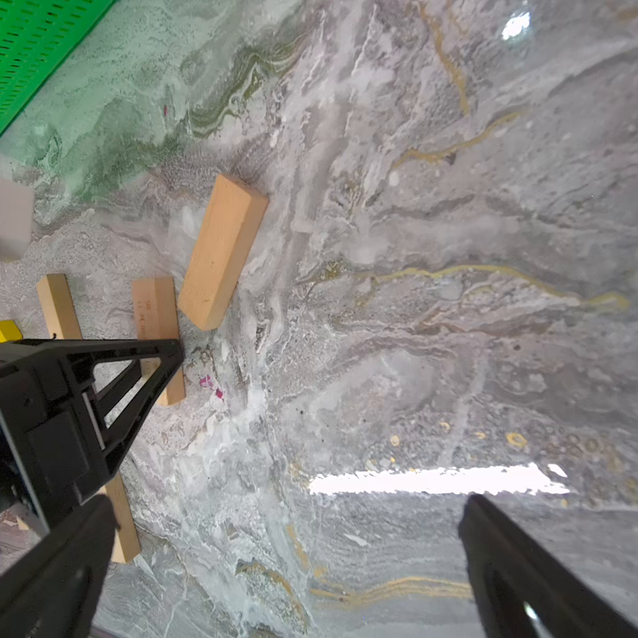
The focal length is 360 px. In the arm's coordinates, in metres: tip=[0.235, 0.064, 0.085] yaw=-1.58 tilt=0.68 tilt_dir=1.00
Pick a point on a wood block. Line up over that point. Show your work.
Wood block: at (238, 204)
Where the gripper would land: (384, 418)
Error right in the image ≈ -0.068 m
Error up in the image ≈ 0.088 m
Image right, in the arm's axes = (cos(yaw), sin(yaw)) = (cos(-1.58), sin(-1.58)) = (-0.009, -1.000)
Image up, in the arm's axes = (-sin(yaw), cos(yaw)) = (1.000, -0.009)
Move = error right * image right + error up * image up = -0.068 * (-0.009, -1.000) + 0.088 * (1.000, -0.009) = (0.089, 0.067) m
Goal = tip + move = (0.235, 0.064) + (0.089, 0.067) = (0.324, 0.131) m
Distance to move = sqrt(0.089^2 + 0.067^2) = 0.111 m
Already lined up (within 0.02 m)? 0.111 >= 0.02, so no
